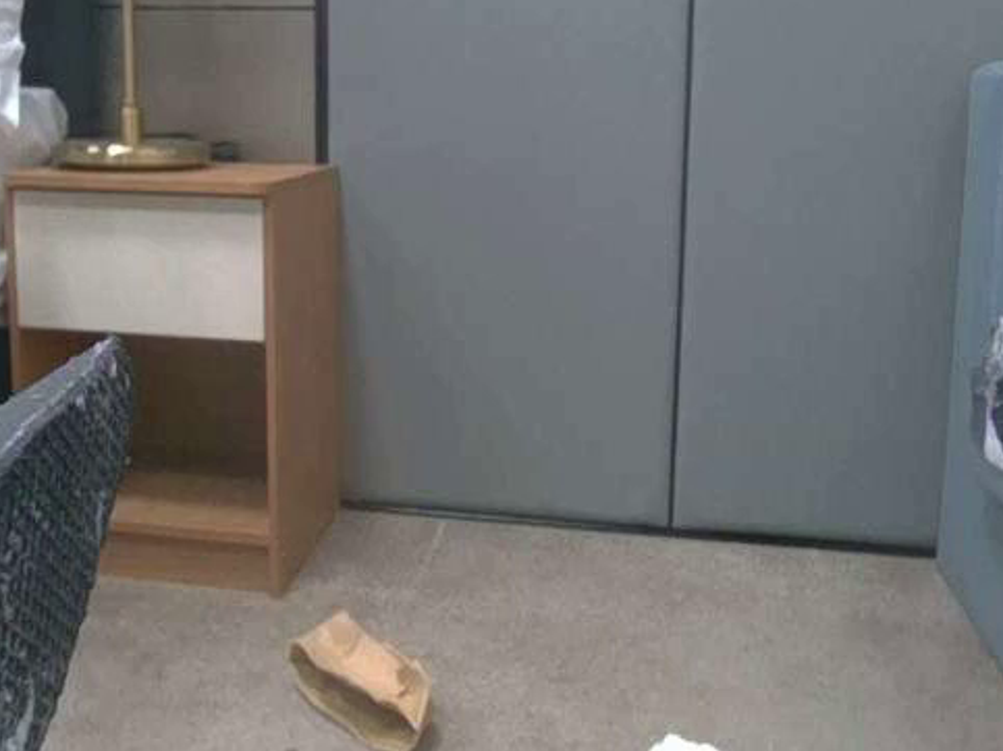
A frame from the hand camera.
From the lens, the brown paper bag is about 44 inches away.
Taking its longest dimension, the brown paper bag measures about 7 inches.
